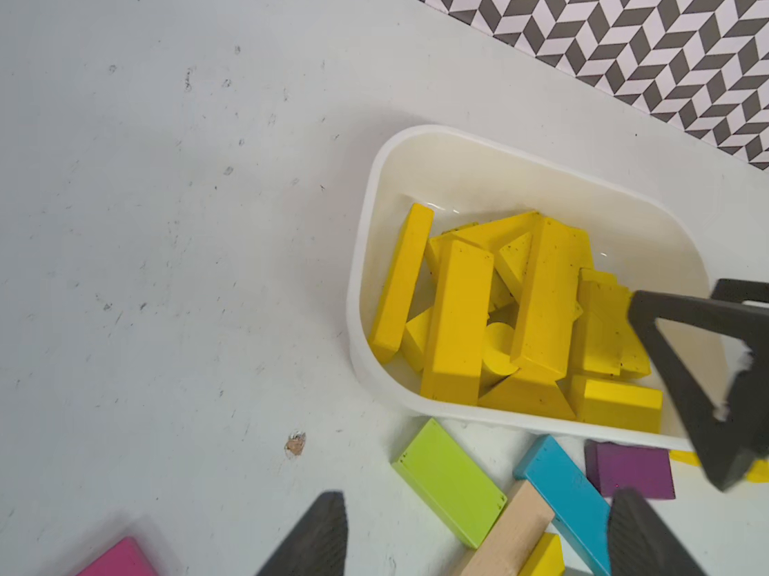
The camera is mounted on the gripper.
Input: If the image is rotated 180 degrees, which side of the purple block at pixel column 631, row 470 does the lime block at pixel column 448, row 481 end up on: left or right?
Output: right
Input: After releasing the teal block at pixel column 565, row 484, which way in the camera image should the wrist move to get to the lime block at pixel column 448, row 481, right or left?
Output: left
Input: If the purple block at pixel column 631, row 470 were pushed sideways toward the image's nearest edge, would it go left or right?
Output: right
